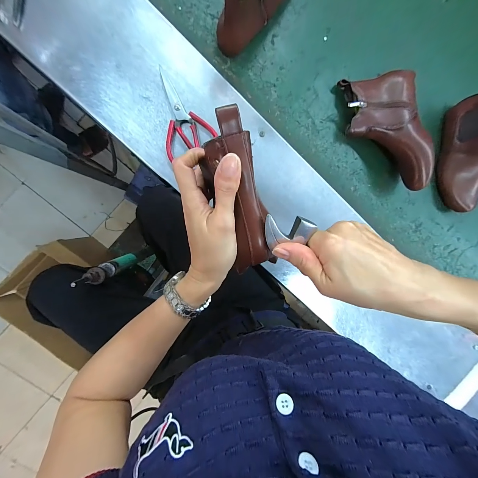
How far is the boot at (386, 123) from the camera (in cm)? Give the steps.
Endpoints: (392, 70), (413, 191)
Actual size ≈ 26.5 cm
Size in the image = √((413 − 392)² + (191 − 70)²) = 123 px
Focal length ≈ 220 px
Distance from the camera = focal length × actual size / size in the image = 220 × 26.5 / 123 = 47.4 cm
